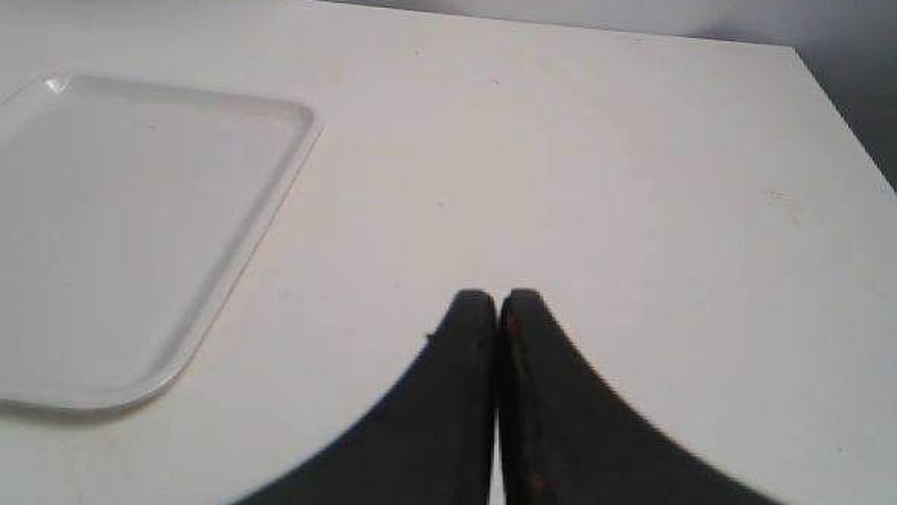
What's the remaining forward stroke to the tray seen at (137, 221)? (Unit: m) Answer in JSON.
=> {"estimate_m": 0.277}
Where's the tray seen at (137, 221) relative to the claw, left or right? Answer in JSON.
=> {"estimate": "left"}
